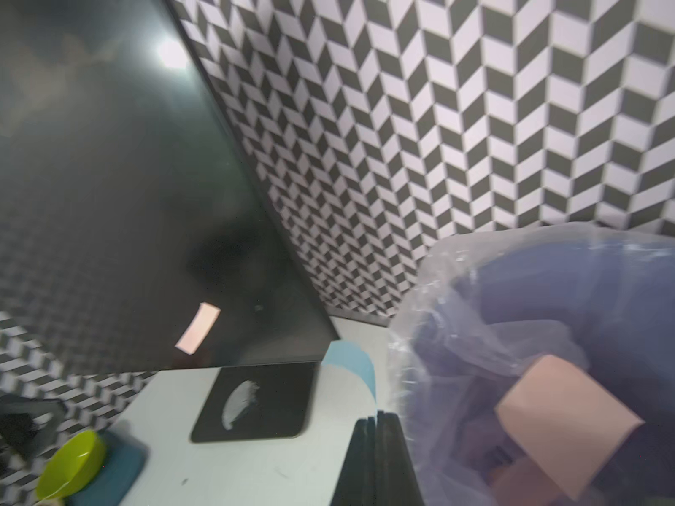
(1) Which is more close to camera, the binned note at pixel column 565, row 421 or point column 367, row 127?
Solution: The binned note at pixel column 565, row 421
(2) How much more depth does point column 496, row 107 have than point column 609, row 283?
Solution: 53 mm
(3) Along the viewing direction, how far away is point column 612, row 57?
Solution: 211 mm
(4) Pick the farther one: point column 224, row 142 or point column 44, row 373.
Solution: Point column 44, row 373
